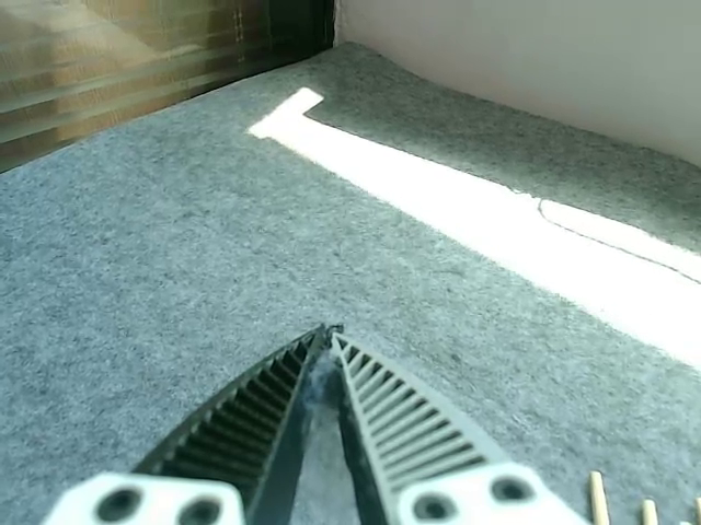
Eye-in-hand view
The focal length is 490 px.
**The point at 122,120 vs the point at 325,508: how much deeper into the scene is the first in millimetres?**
234

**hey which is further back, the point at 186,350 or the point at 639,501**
point at 186,350

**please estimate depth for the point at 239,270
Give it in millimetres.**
276

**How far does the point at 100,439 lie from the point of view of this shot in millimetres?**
201

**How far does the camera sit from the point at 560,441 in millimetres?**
212

